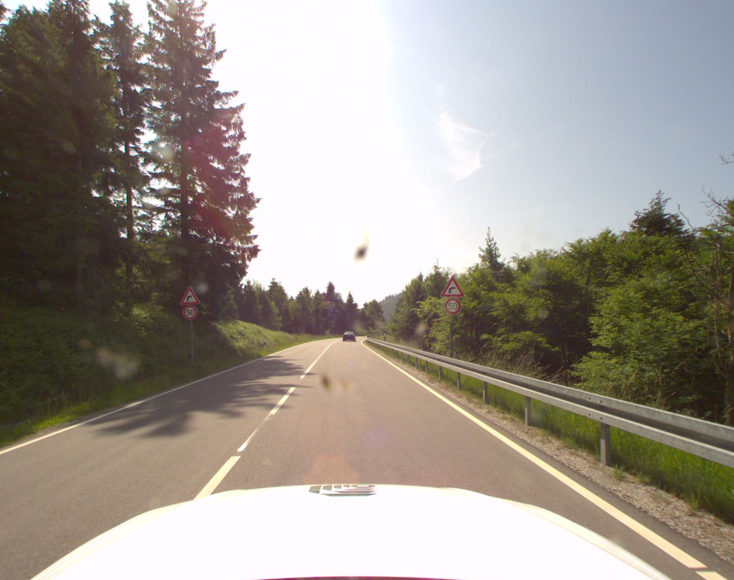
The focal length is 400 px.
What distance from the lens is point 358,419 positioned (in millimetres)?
6632

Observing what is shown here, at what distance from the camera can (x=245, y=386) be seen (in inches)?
434

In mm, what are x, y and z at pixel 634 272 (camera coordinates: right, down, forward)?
(10566, -592, 17167)

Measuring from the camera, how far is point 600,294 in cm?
1956

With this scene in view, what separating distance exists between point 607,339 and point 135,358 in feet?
55.0

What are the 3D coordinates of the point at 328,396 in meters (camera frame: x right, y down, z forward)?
(-0.90, 2.41, 9.03)

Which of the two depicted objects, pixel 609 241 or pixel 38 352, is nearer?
pixel 38 352

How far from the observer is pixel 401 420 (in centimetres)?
663

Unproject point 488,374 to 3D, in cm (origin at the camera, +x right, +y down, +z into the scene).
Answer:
(247, 175, 844)

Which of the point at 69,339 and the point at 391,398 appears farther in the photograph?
the point at 69,339

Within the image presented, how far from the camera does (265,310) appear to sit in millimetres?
57481

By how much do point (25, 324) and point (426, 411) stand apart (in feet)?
39.6

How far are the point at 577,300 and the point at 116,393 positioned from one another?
20356mm

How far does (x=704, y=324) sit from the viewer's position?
13.6 m

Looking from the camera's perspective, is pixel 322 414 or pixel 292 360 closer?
pixel 322 414

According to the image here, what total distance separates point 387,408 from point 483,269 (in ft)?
65.2

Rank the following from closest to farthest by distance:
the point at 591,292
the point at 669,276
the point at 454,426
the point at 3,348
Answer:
the point at 454,426 → the point at 3,348 → the point at 669,276 → the point at 591,292

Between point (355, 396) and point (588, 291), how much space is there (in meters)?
16.5

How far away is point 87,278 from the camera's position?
1566 centimetres

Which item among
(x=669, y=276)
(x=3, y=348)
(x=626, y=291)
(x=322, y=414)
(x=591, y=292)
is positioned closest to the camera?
(x=322, y=414)

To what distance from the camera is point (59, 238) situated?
1492 cm

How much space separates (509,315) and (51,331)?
68.8 feet

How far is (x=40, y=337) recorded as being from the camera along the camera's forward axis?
439 inches
